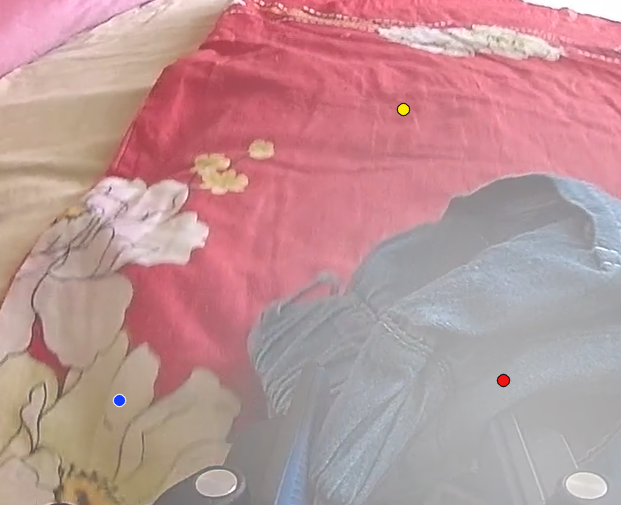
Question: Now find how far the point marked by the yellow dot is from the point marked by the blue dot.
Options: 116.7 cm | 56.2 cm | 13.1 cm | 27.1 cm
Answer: 27.1 cm

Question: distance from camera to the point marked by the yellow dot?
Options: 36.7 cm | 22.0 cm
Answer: 36.7 cm

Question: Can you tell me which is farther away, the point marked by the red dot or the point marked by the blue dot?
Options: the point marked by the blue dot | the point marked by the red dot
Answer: the point marked by the blue dot

